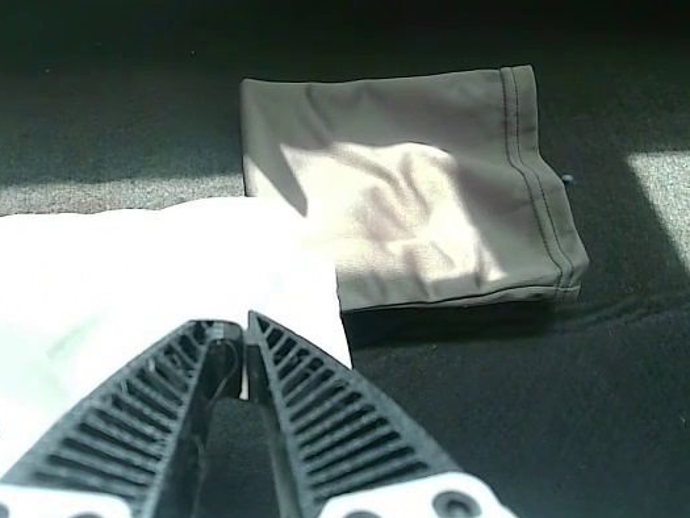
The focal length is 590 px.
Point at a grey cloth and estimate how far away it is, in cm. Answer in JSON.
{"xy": [419, 183], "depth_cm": 33.7}
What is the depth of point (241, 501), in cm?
28.2
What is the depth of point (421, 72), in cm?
39.7
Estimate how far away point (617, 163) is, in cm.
38.7
